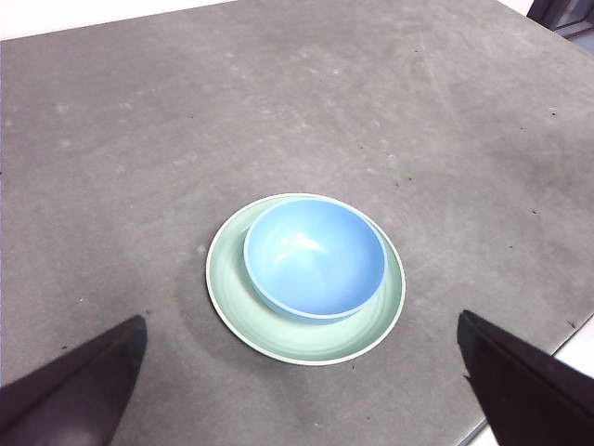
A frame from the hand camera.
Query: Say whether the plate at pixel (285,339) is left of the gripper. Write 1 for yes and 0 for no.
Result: 1
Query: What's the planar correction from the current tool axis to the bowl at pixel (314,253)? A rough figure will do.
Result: Right 1 centimetre and down 12 centimetres
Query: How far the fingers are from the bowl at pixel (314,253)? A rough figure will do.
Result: Approximately 33 centimetres
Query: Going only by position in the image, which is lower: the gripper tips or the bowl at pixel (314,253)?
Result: The gripper tips
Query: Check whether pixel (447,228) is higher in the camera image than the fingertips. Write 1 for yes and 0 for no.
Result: 1
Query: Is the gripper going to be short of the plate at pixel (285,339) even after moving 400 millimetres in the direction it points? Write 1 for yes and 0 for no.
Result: 0
